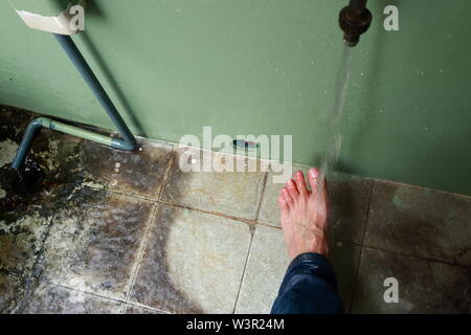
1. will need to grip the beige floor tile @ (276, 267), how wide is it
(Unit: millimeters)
230 millimeters
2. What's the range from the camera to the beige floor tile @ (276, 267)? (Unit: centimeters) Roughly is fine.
131 centimeters
